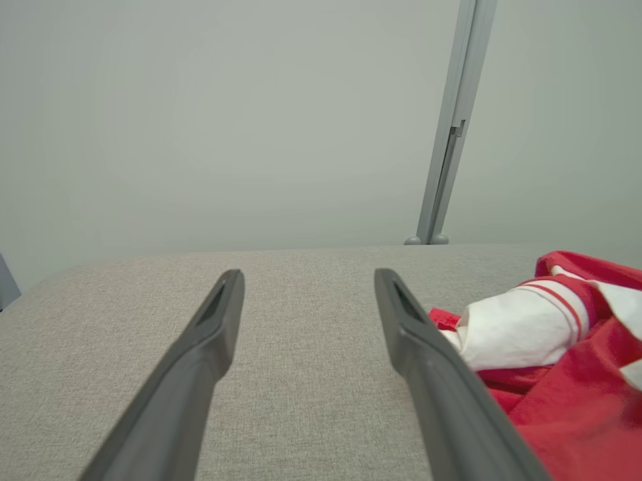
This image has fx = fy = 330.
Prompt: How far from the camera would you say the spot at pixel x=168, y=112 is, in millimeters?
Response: Roughly 607 mm.

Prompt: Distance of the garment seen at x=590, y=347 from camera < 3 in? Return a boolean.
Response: False

